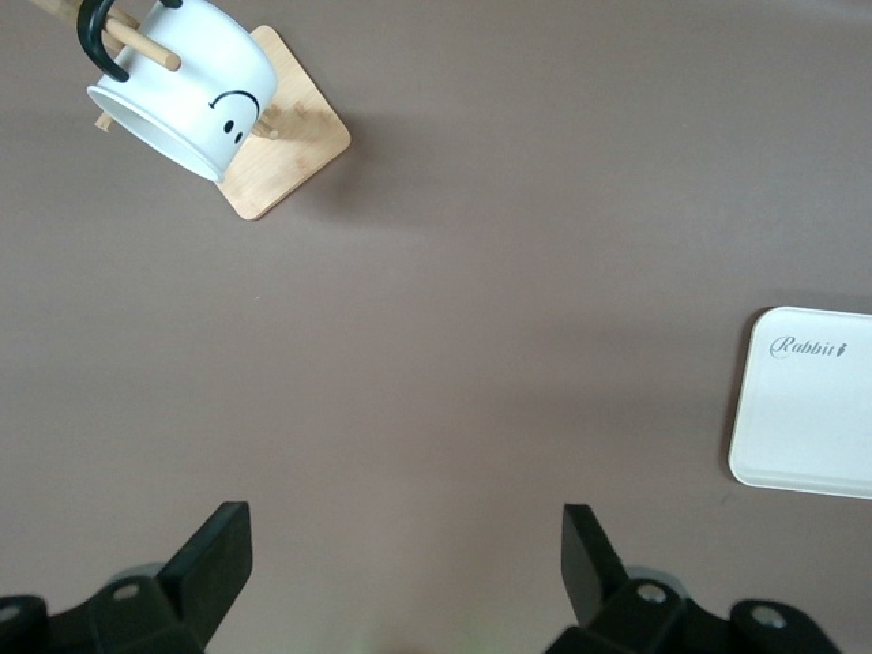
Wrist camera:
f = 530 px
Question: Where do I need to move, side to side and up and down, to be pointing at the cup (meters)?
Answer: Left 0.146 metres, up 0.185 metres

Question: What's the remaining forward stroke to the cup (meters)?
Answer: 0.185 metres

